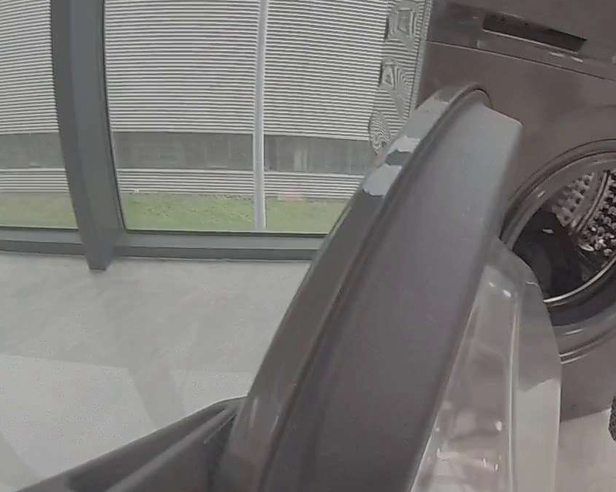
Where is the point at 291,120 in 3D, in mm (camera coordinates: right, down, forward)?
(-61, -372, 1125)

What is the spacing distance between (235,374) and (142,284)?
47.9 cm

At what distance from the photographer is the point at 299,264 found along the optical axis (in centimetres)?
126.7

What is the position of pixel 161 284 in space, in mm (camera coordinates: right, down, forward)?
(-450, 118, 1181)

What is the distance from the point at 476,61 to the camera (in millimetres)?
319

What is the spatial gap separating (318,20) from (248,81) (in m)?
0.265

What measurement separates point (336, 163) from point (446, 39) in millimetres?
884

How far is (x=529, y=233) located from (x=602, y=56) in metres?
0.392

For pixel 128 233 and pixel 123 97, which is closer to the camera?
pixel 123 97

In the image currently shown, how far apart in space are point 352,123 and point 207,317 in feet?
2.277

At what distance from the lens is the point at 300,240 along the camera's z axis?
4.288 ft

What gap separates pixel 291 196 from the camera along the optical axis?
1.262 meters

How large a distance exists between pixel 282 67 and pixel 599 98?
0.896 m

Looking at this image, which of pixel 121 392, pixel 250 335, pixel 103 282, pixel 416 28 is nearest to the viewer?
pixel 416 28

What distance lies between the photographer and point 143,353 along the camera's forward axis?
93.6 centimetres

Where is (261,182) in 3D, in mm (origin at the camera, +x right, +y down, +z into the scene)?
(-151, -202, 1238)

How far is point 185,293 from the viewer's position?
114.1 cm

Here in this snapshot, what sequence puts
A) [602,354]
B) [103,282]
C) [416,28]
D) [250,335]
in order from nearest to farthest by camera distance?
1. [416,28]
2. [602,354]
3. [250,335]
4. [103,282]

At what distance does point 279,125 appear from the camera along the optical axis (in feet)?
3.724

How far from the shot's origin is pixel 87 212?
1.117 meters

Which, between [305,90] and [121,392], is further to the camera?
[305,90]

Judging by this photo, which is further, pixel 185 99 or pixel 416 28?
pixel 185 99

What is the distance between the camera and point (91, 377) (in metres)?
0.864
